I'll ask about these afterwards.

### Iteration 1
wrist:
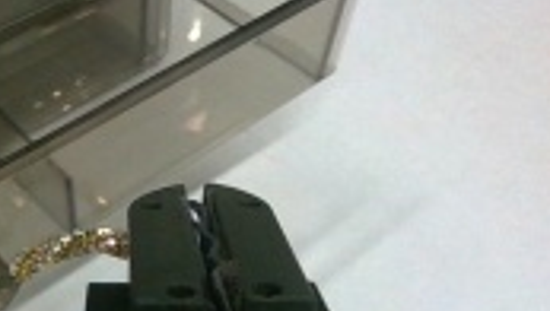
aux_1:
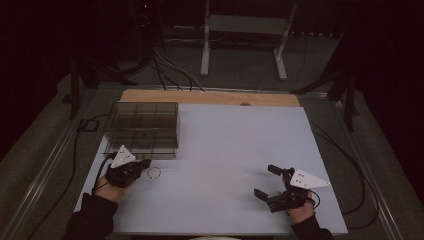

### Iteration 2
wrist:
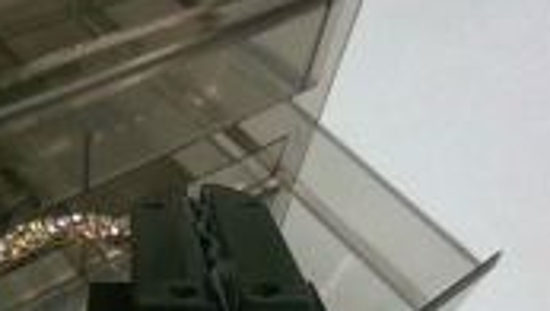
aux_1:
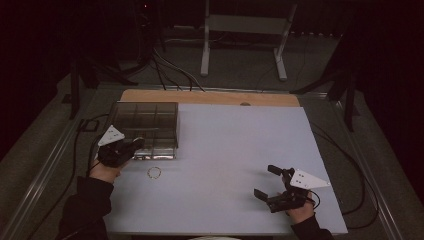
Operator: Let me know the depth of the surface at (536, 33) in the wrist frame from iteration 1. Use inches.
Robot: 10.6 inches
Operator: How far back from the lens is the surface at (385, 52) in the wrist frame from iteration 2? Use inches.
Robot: 14.4 inches
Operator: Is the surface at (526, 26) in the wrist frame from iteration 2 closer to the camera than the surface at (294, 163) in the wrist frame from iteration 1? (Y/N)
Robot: N
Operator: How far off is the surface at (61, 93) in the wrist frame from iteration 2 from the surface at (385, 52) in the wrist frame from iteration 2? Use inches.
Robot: 10.1 inches
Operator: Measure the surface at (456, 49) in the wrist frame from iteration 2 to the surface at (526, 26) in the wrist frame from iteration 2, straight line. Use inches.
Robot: 2.1 inches
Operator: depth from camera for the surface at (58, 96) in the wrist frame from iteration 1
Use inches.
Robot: 7.7 inches
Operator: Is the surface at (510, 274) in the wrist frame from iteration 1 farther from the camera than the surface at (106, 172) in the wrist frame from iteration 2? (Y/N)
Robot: Y
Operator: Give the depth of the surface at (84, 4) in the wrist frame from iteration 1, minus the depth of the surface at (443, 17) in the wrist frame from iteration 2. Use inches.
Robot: -8.6 inches
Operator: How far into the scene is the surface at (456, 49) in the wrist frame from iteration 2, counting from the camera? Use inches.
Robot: 15.0 inches
